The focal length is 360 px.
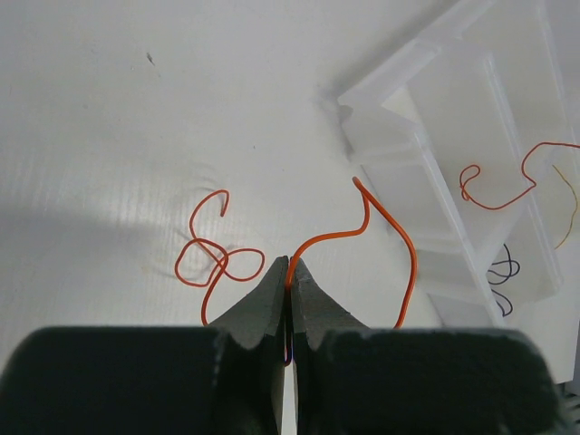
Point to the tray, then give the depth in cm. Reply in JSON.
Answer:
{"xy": [427, 145], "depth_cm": 25.7}

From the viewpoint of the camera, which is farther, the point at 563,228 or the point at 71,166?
the point at 563,228

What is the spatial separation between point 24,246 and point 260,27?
0.21 m

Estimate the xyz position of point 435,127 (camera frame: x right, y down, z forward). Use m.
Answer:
(0.147, -0.098, 0.362)

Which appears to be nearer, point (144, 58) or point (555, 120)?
point (144, 58)

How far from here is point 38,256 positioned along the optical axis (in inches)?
7.63

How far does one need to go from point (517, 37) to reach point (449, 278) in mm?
264

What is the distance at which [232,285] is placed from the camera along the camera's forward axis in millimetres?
260

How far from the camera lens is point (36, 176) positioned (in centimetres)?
19.2

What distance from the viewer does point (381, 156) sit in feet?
0.94

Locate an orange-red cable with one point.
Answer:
[393,221]

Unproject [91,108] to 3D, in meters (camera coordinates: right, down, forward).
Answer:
(-0.116, -0.067, 0.204)

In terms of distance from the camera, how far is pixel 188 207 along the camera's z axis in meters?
0.24

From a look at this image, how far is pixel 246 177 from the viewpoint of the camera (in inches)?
10.31

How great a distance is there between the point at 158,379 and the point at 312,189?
270 millimetres

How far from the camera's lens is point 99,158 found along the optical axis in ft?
0.68

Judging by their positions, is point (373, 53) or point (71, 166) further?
point (373, 53)

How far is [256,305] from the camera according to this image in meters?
0.09

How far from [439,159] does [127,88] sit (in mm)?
312
